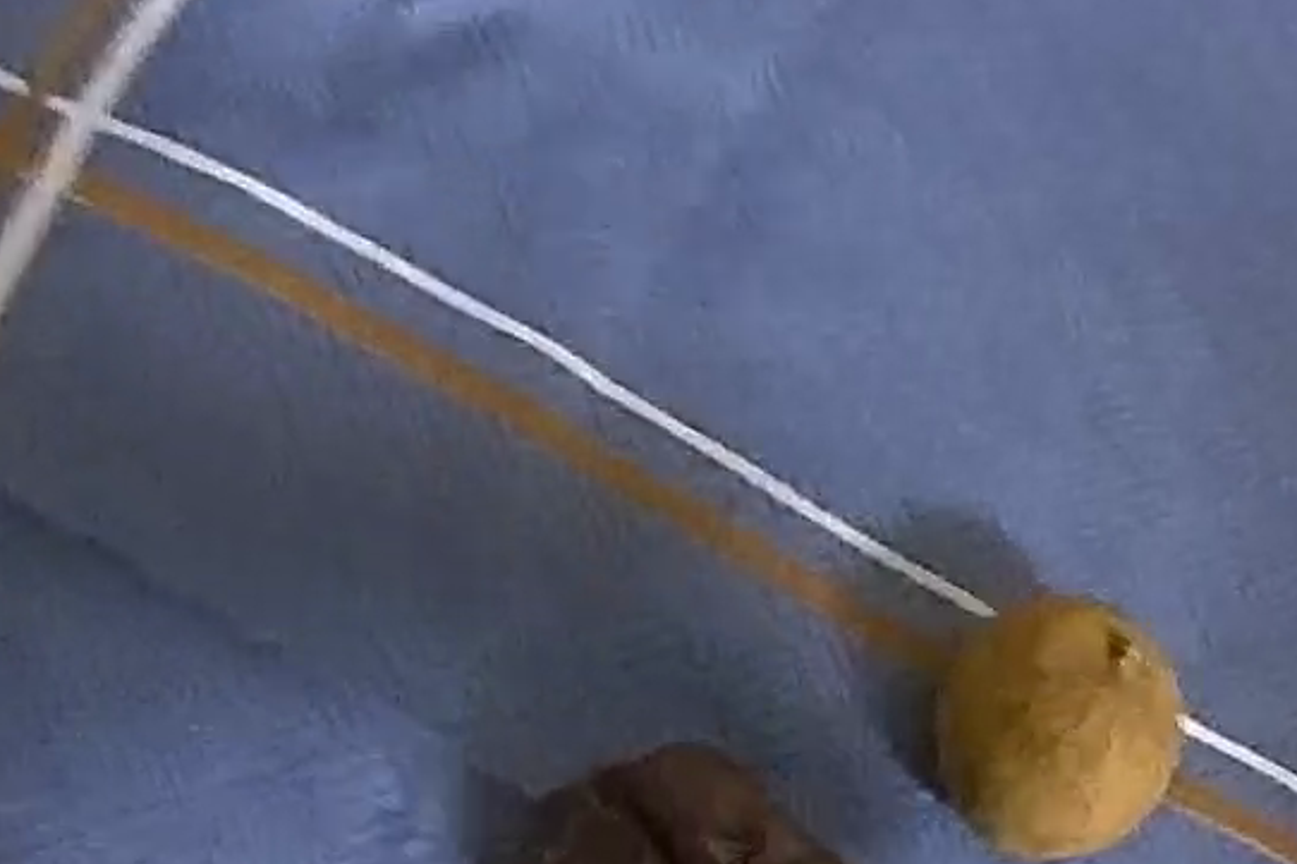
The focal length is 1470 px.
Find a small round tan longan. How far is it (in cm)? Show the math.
Location: (1056, 731)
Opposite edges: (1054, 594), (1054, 862)
Apparent span = 862 - 594 = 268 px
Physical span ≈ 2.6 cm
Distance = focal length * physical span / apparent span = 1470 * 2.6 / 268 = 14.3 cm
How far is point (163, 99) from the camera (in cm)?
14.9
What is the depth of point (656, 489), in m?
0.149
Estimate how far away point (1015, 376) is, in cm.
16.3
